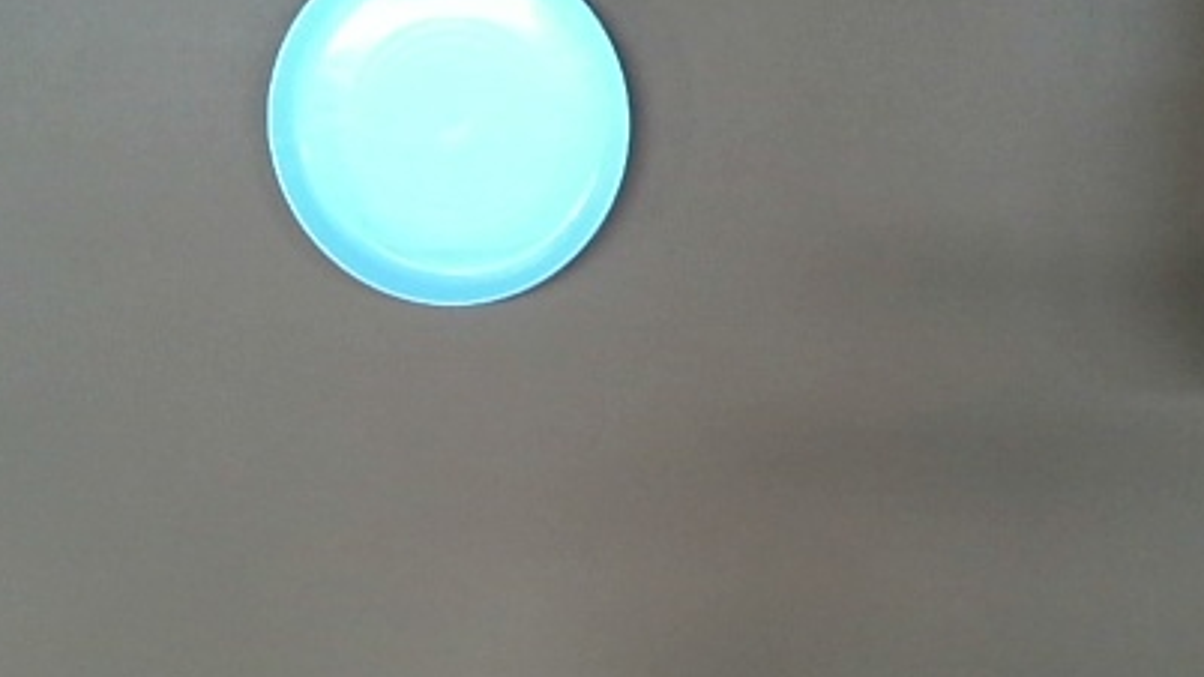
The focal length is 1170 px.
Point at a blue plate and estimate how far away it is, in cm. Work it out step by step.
Location: (447, 124)
Opposite edges: (268, 122), (630, 122)
Span in the image = 630 - 268 = 362 px
Physical span ≈ 18.8 cm
Distance from the camera = focal length * physical span / span in the image = 1170 * 18.8 / 362 = 60.8 cm
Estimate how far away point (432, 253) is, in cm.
61.9
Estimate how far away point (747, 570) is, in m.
0.650
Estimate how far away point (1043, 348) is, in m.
0.620
